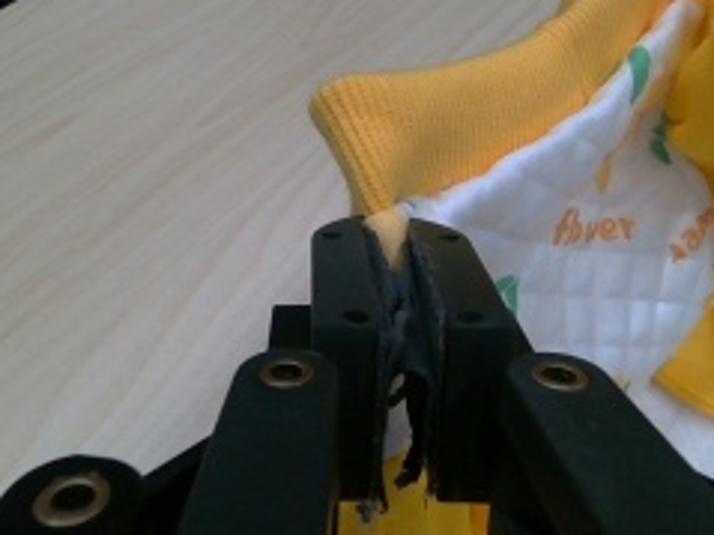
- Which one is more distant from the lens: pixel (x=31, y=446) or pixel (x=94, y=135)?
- pixel (x=94, y=135)
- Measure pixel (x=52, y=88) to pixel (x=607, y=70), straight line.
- Around 28.6 cm, point to point.
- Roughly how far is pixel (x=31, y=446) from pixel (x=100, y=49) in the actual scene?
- I'd say 21.8 cm.
